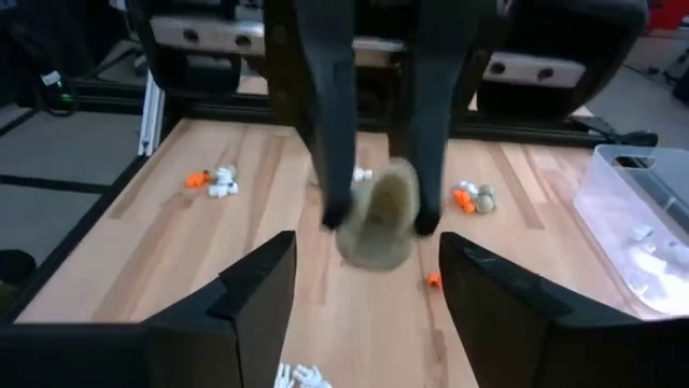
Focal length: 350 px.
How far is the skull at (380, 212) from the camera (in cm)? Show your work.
Physical size ≈ 1.5 cm
Endpoints: (353, 204), (414, 223)
Size in the image = √((414 - 353)² + (223 - 204)²) = 64 px
Distance = focal length × physical size / size in the image = 350 × 1.5 / 64 = 8.2 cm
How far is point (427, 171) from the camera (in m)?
0.086
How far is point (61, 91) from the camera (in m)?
0.588
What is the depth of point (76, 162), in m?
1.741
